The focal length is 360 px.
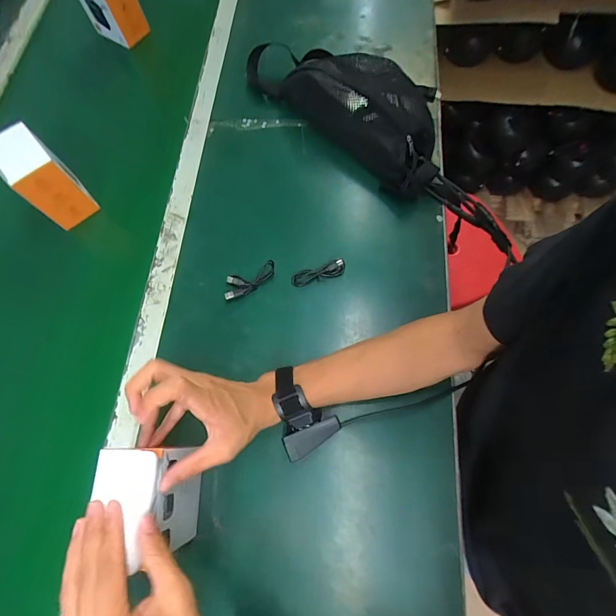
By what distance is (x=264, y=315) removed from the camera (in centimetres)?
48.9

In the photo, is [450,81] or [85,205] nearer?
[85,205]

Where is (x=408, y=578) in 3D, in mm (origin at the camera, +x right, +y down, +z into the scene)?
(107, 289, 380)

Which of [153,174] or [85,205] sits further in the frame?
[153,174]

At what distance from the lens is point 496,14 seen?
77.3 cm

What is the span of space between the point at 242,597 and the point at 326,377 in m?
0.253

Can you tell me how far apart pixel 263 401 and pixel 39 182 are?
0.445 metres

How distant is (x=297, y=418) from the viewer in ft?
1.337

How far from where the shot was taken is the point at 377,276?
50.4 cm

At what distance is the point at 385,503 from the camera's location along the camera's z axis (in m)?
0.405

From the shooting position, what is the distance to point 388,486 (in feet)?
1.348

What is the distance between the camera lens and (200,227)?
55.9 cm

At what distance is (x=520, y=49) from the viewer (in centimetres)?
86.7

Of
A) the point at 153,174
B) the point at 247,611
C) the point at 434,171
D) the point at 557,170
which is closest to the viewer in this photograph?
the point at 247,611

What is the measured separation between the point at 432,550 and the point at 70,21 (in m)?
1.137

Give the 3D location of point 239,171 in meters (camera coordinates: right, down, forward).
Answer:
(-0.109, -0.217, 0.566)

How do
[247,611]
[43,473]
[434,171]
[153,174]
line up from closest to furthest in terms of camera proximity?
[247,611] < [434,171] < [43,473] < [153,174]

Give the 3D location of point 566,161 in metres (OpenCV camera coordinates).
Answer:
(0.701, -0.396, 0.964)

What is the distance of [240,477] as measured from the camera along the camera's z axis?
0.424 meters

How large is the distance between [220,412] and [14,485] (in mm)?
539

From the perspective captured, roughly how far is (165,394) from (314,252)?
0.953 feet

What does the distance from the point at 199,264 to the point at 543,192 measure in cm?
102.3

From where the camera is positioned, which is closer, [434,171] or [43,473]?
[434,171]
